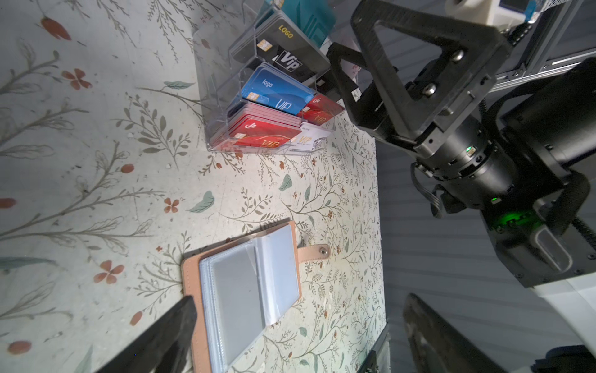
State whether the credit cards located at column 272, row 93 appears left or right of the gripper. left
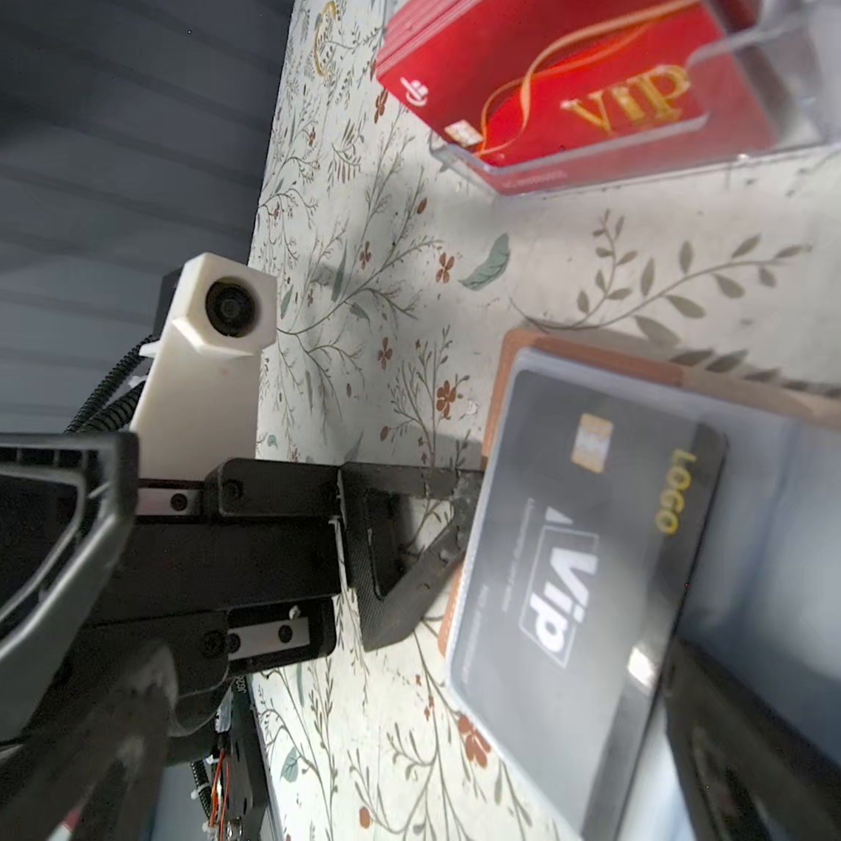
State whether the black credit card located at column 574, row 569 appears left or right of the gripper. right
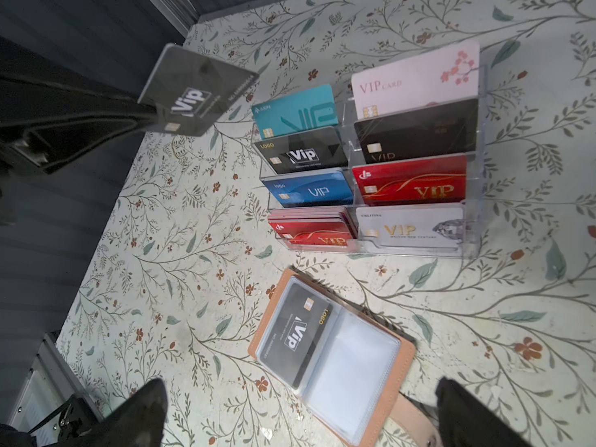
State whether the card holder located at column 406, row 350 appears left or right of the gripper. right
